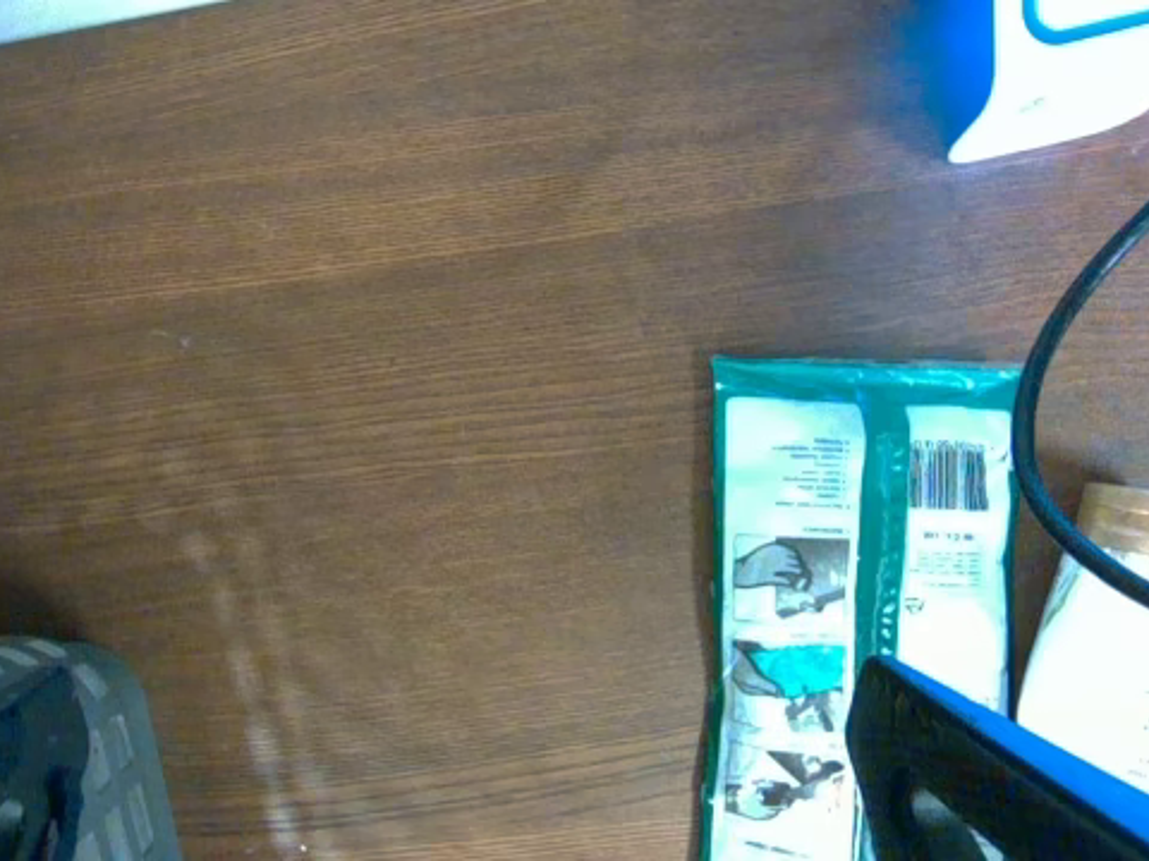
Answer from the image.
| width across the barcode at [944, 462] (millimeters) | 34 |
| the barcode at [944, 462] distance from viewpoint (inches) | 13.6 |
